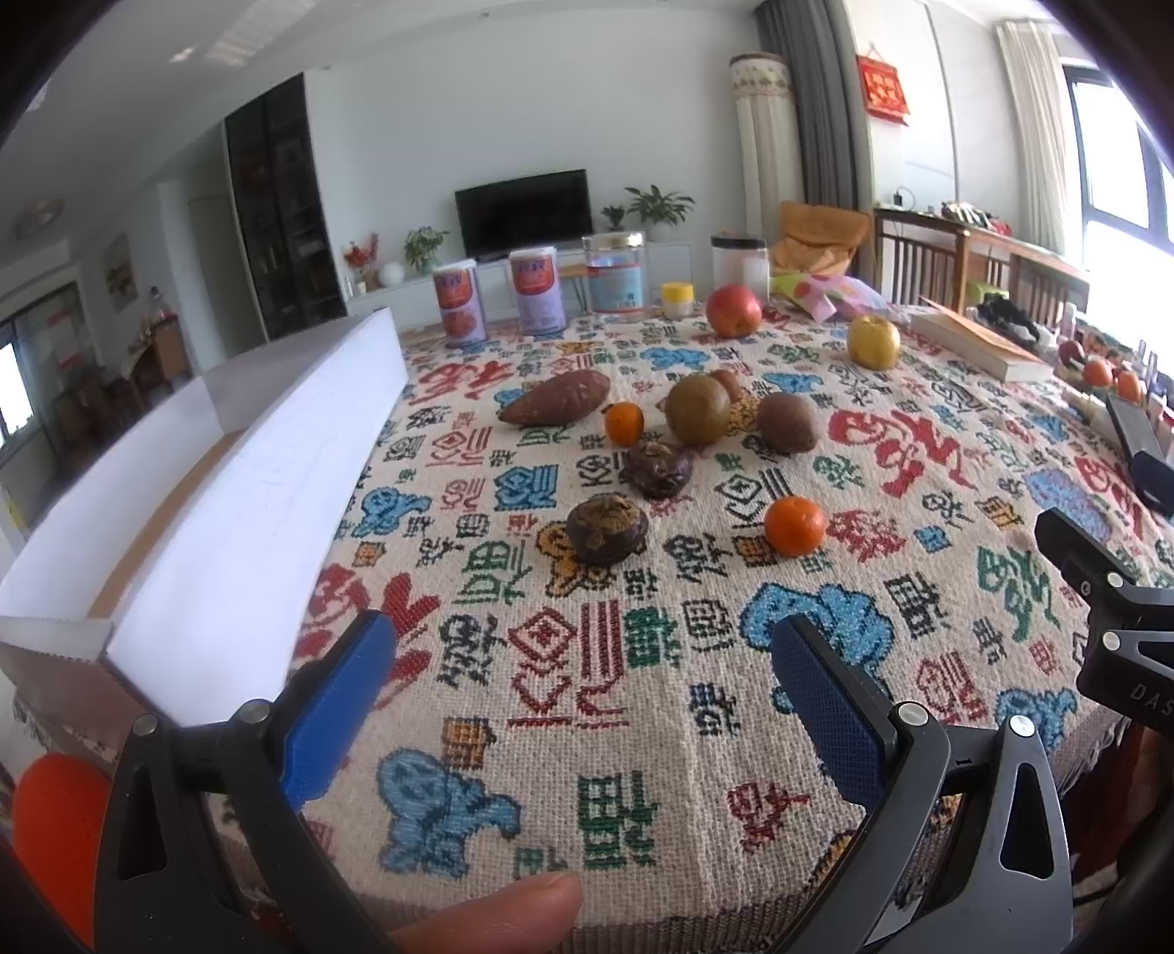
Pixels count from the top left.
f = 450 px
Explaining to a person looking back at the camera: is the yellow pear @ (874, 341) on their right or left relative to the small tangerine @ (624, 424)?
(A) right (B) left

B

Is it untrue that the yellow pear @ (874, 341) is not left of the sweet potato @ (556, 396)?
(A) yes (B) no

B

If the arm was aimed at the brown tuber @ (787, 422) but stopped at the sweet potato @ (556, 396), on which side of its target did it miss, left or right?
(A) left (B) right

A

